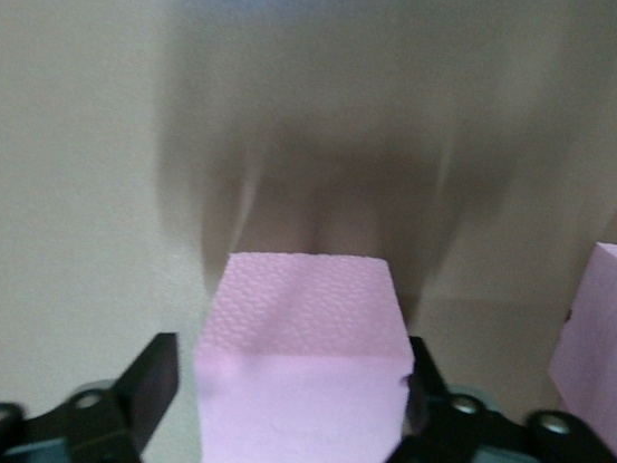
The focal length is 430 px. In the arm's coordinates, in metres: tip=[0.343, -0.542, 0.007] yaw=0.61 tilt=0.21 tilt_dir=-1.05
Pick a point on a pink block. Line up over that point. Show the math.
Pink block: pixel (301, 346)
Spot straight below the gripper: (289, 363)
Error right in the picture ≈ 0.007 m
Error up in the picture ≈ 0.035 m
Picture right, in the arm's axes = (cos(yaw), sin(yaw)) = (cos(0.61), sin(0.61)) = (0.820, 0.573)
Picture up, in the arm's axes = (-sin(yaw), cos(yaw)) = (-0.573, 0.820)
Move = error right · picture right + error up · picture up = 0.007 · (0.820, 0.573) + 0.035 · (-0.573, 0.820) = (-0.014, 0.033) m
Target = tip + move = (0.343, -0.542) + (-0.014, 0.033) = (0.329, -0.509) m
Distance to move = √((-0.014)² + 0.033²) = 0.036 m
Lined up to begin with (within 0.02 m)? 0.036 ≥ 0.02, so no
